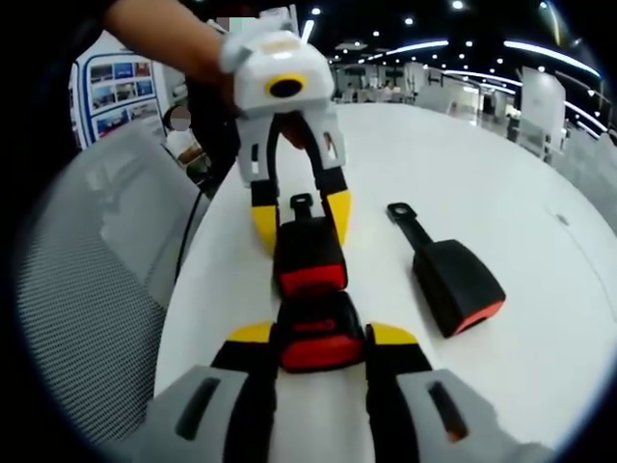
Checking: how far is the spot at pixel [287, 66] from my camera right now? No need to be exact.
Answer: about 92 mm
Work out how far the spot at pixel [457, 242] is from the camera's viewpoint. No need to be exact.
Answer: about 137 mm
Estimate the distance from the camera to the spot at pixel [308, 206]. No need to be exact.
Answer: about 234 mm
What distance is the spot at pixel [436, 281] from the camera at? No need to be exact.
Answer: about 117 mm
